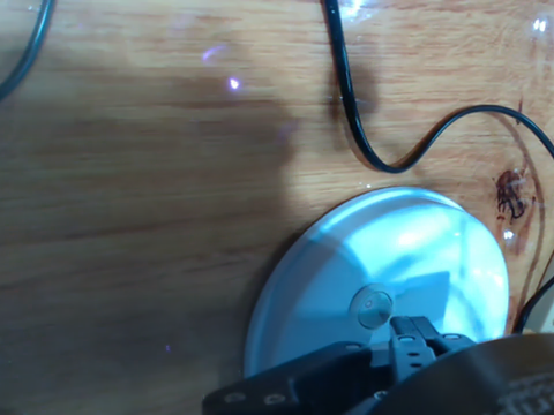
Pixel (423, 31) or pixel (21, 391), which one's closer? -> pixel (21, 391)
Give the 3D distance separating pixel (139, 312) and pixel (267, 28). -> 0.116 meters
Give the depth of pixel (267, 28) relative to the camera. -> 0.192 meters
